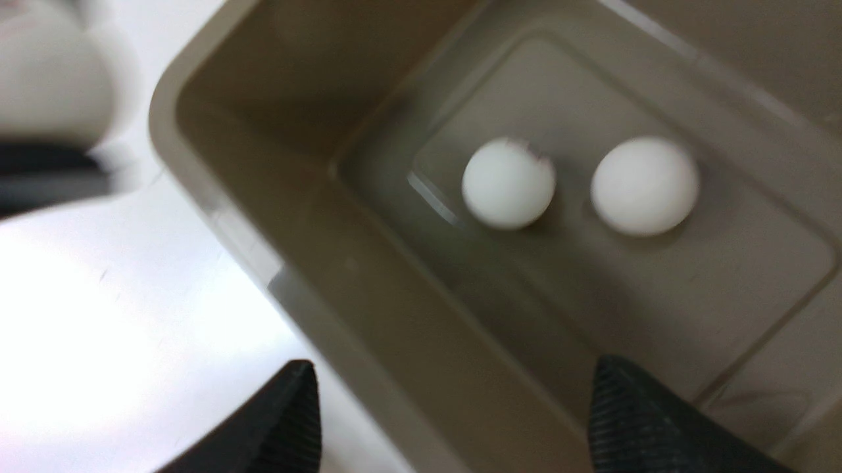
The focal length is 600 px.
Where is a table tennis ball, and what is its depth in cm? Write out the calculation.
Location: (510, 176)
Endpoints: (471, 159), (544, 211)
Span in the image = √((544 - 471)² + (211 - 159)²) = 90 px
Real span ≈ 3.9 cm
Distance from the camera = focal length × real span / span in the image = 600 × 3.9 / 90 = 26.0 cm
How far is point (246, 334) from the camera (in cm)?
31.9
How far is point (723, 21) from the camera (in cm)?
25.1
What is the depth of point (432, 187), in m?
0.302
